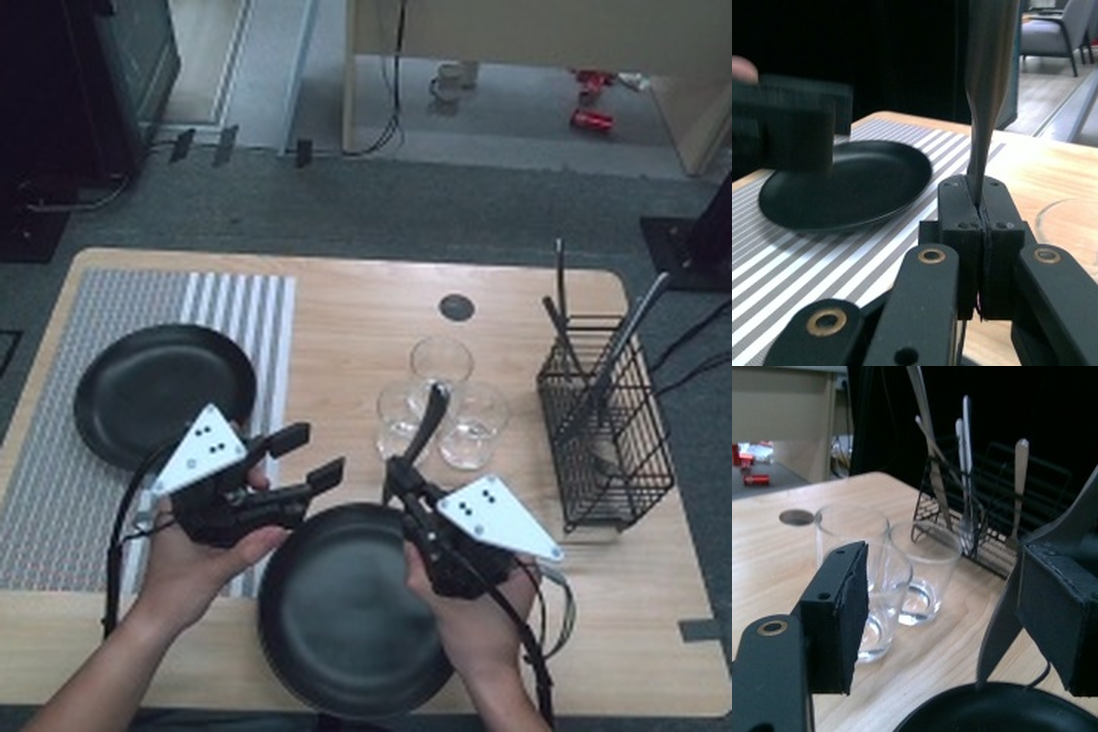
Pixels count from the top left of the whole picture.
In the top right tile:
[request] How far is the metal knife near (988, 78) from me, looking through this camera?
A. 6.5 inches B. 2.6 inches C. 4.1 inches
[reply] B
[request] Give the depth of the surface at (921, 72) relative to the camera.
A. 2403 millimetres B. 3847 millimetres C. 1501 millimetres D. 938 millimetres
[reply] C
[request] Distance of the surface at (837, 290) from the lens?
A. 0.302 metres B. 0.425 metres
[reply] A
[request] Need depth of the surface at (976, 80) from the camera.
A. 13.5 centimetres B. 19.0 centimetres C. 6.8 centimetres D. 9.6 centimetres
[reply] C
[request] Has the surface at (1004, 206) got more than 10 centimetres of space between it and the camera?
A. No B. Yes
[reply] A
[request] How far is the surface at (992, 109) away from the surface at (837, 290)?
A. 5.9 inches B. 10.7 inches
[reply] B
